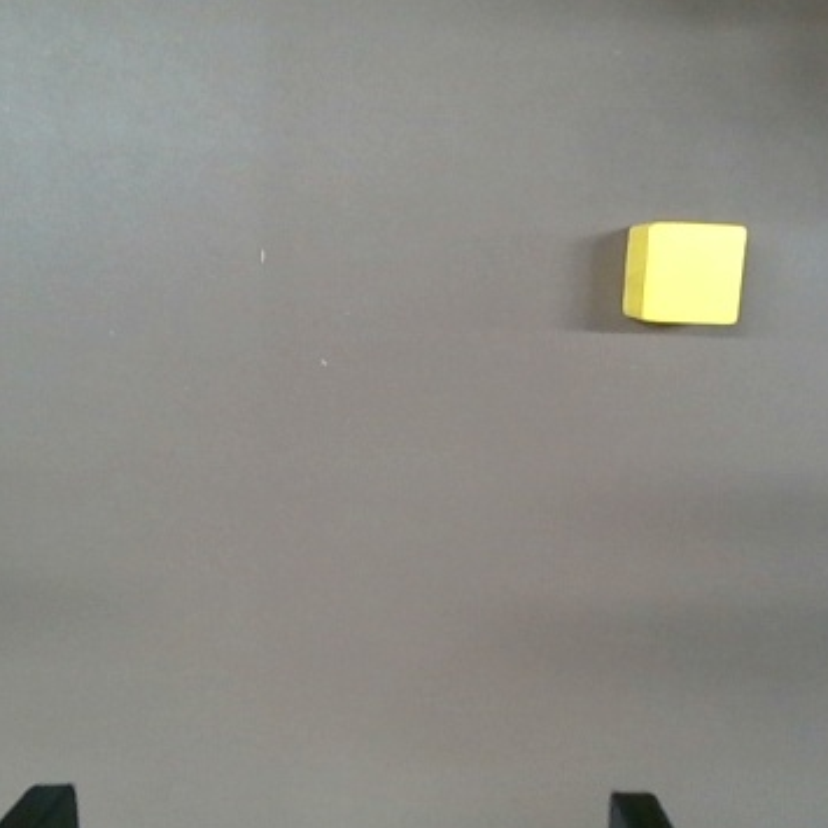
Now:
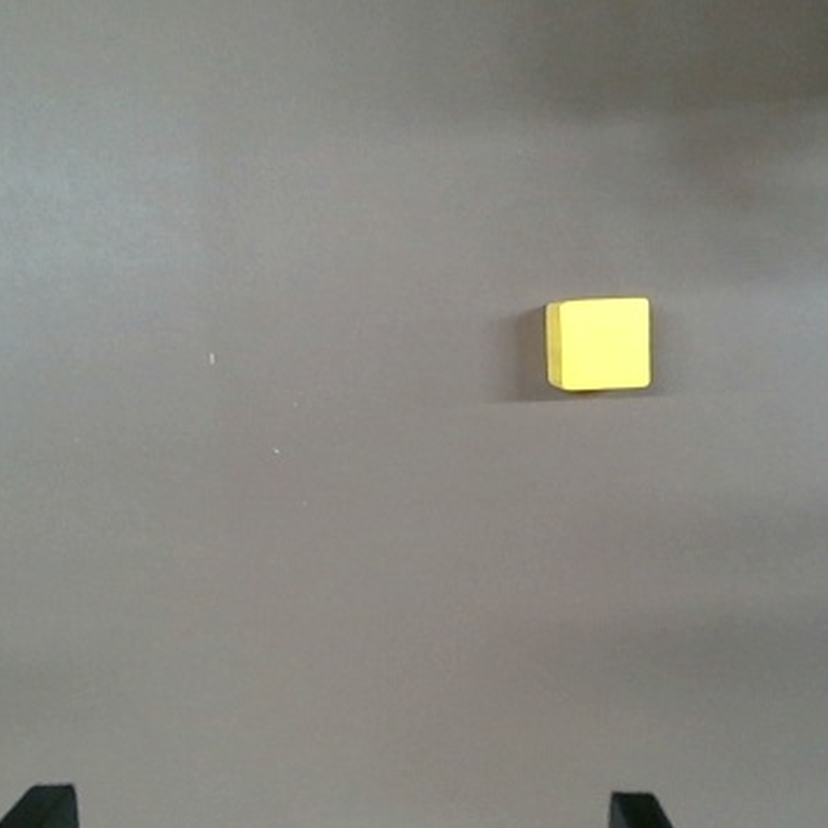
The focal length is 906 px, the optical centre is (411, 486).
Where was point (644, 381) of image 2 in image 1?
[730, 318]
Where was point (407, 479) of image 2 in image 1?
[460, 404]
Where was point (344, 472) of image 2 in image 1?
[394, 390]
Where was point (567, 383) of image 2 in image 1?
[646, 313]
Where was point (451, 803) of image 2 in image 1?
[473, 748]
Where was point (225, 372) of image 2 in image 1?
[275, 271]
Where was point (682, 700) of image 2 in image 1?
[726, 663]
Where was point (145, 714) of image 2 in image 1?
[163, 629]
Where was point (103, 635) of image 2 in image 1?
[125, 542]
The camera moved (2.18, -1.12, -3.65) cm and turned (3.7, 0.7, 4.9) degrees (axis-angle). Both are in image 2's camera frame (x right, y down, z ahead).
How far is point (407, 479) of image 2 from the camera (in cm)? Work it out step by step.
Same point in image 1: (460, 404)
Lens distortion: small
With the camera's turn undone = (460, 404) rotated by (-3.7, -0.7, -4.9) degrees = (444, 459)
Parallax in x = 444 - 407 = 37 px
Pixels from centre = 444 - 411 = 33 px
Depth = (focal length · move right - pixels from centre · move ahead) / parallax = (906 · 2.18 - 33 · (-3.65)) / 37 = (1975.08 - (-120.45)) / 37 = 2095.53 / 37 = 56.6 cm
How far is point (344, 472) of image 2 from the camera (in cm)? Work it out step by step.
Same point in image 1: (394, 390)
Lens distortion: small
With the camera's turn undone = (394, 390) rotated by (-3.7, -0.7, -4.9) degrees = (377, 451)
Parallax in x = 377 - 344 = 33 px
Pixels from centre = 377 - 411 = -34 px
Depth = (focal length · move right - pixels from centre · move ahead) / parallax = (906 · 2.18 - (-34) · (-3.65)) / 33 = (1975.08 - 124.1) / 33 = 1850.98 / 33 = 56.1 cm
